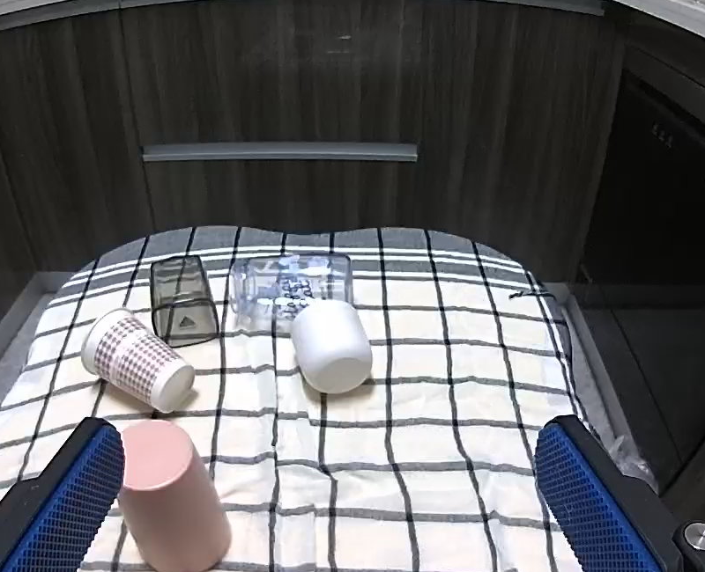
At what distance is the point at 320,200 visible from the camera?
1159 millimetres

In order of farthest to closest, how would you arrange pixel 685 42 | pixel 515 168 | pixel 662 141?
pixel 515 168, pixel 662 141, pixel 685 42

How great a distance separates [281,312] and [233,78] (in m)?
0.655

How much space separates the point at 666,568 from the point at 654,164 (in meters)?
0.940

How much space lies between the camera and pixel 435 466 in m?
0.427

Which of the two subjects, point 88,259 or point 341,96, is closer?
point 341,96

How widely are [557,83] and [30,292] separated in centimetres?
137.4

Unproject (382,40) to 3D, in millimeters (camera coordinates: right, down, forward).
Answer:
(59, -463, 950)

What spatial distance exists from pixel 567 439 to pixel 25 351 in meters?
1.376

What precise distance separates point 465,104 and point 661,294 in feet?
1.714

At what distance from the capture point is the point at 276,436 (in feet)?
1.484

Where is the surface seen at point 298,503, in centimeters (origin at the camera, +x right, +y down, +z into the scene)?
(-4.1, 17.0, 39.7)

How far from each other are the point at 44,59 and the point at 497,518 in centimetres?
116.5

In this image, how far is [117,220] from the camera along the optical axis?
3.932 feet

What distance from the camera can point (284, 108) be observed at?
1.041m

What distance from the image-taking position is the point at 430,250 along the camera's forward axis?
686 millimetres

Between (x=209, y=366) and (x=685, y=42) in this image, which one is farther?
(x=685, y=42)

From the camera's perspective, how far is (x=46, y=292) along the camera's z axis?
1.339 meters

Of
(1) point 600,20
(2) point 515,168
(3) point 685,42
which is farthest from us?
(2) point 515,168

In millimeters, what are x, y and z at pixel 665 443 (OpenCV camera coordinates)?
(527, 267, 776)

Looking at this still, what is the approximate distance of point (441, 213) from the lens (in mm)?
1172

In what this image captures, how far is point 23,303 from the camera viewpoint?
4.049 ft

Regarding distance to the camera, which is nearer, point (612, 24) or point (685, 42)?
point (685, 42)
